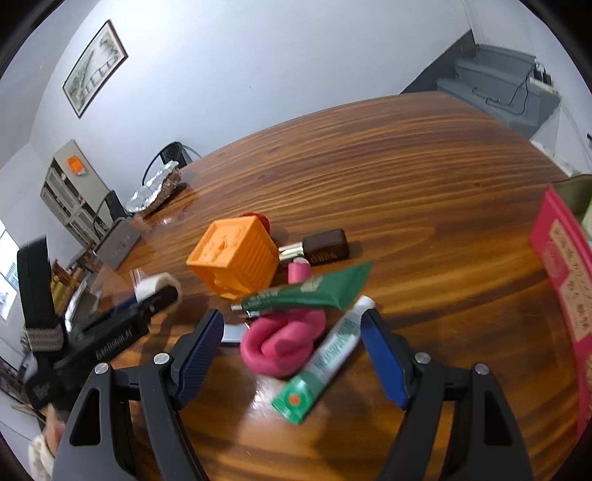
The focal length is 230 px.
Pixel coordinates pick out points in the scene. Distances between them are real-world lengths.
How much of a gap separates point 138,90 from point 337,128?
217.2 cm

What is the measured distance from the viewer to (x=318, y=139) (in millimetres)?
388

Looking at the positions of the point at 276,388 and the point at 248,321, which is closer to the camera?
the point at 276,388

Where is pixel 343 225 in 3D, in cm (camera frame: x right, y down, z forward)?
(5.1, -2.7, 21.8)

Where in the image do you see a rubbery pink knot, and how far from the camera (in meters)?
(282,342), 0.135 meters

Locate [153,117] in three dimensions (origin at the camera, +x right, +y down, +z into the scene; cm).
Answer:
(-129.8, -127.4, 157.4)

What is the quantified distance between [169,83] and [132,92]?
0.473 meters

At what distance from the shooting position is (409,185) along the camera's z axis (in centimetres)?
21.9

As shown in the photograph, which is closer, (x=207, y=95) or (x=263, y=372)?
(x=263, y=372)

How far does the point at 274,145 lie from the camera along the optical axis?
17.51 inches

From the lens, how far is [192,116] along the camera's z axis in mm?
1587

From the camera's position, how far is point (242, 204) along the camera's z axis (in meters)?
0.322

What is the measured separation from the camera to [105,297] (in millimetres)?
334

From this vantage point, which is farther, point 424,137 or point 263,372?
point 424,137

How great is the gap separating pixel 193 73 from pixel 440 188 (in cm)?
198.2

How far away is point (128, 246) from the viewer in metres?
0.412

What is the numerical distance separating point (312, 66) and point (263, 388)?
179.4 cm

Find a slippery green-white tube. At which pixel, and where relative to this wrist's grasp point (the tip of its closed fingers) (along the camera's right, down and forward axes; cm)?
(326,353), offset (2.1, 2.7, 0.3)

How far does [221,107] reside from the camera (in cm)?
152.7
